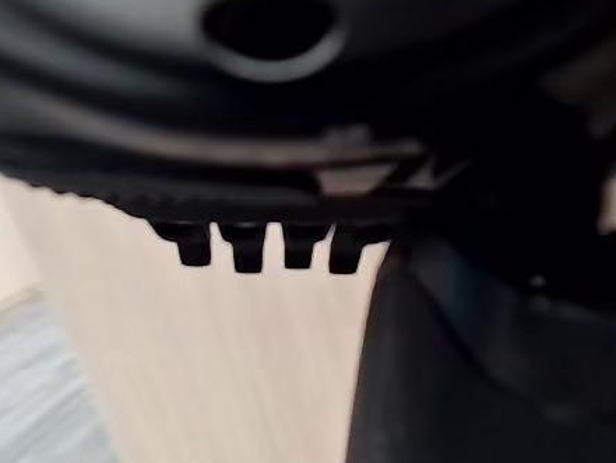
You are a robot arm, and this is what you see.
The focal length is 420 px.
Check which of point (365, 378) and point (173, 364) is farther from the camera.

Point (173, 364).

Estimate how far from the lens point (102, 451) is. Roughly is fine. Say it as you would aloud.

One thousand one hundred thirty-two millimetres.

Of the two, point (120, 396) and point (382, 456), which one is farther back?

Point (120, 396).

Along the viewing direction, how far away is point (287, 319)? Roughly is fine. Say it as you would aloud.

Five hundred sixty millimetres.

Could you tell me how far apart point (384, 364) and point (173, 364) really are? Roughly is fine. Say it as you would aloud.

Seven hundred thirty millimetres.

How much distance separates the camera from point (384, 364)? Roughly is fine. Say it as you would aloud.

Sixty millimetres.

